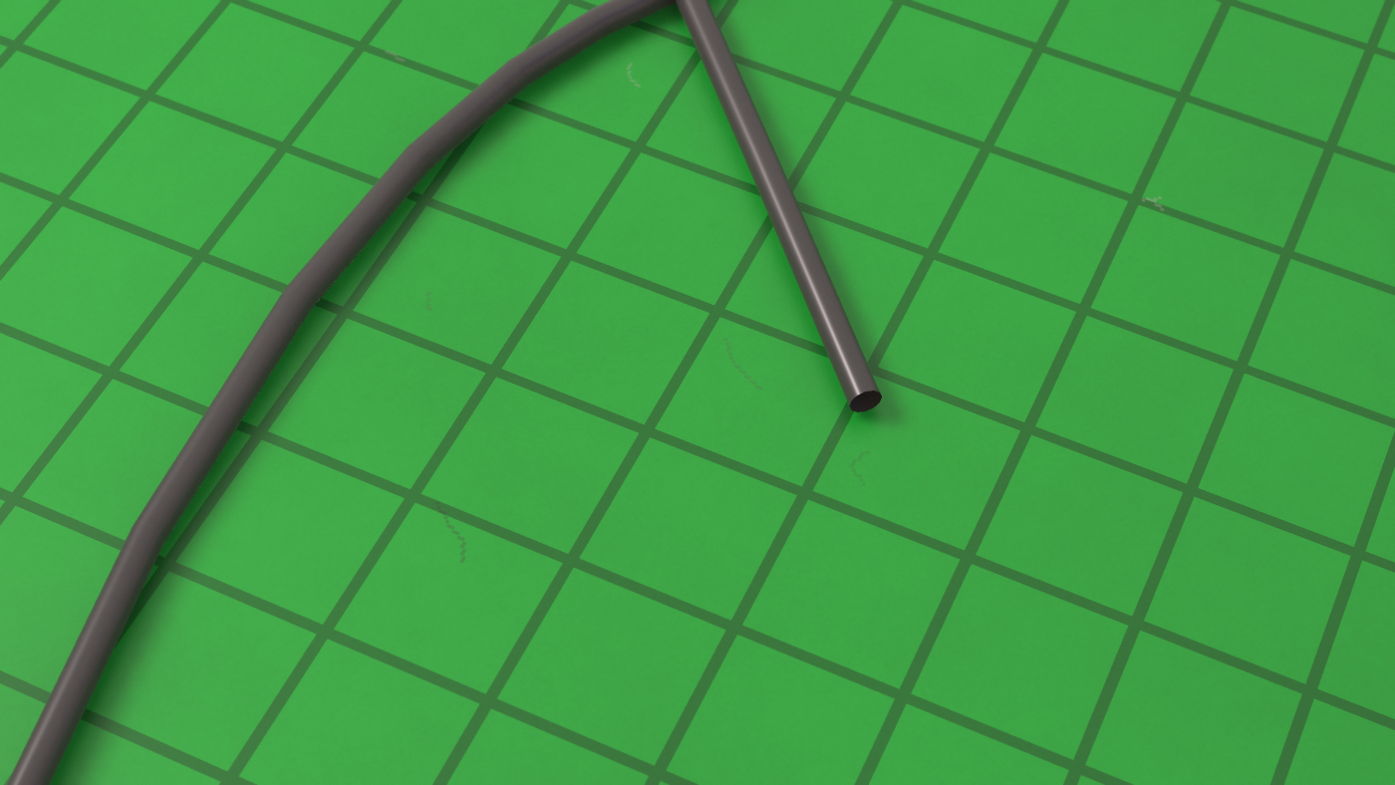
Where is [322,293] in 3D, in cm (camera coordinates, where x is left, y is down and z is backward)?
(6.0, -1.6, -39.4)

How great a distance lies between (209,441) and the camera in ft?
1.22

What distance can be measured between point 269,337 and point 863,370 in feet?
0.30

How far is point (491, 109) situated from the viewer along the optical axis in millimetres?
418

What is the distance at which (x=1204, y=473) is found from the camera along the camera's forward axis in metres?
0.38

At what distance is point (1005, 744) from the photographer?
13.88 inches

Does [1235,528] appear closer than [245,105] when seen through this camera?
Yes

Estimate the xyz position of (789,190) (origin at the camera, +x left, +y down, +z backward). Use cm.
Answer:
(-1.5, -3.3, -40.8)

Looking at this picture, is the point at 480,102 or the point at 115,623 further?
the point at 480,102

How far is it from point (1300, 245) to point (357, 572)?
16.6cm

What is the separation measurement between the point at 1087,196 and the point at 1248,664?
9.2 cm

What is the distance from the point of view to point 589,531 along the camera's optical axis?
1.219 feet

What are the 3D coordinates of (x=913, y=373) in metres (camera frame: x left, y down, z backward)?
(-0.034, -0.003, -0.392)

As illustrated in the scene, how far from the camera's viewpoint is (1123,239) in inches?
16.18

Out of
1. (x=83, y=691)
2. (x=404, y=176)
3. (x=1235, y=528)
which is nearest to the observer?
(x=83, y=691)

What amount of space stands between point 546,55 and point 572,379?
2.62 inches

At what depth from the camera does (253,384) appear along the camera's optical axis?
1.248ft

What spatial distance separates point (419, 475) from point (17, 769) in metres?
0.07

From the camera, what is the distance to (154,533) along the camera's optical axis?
0.36 meters

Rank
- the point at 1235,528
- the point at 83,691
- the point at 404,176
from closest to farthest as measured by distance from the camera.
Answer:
the point at 83,691, the point at 1235,528, the point at 404,176

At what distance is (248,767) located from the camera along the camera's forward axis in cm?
34.6

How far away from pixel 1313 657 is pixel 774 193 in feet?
0.38

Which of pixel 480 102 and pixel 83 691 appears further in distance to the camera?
pixel 480 102
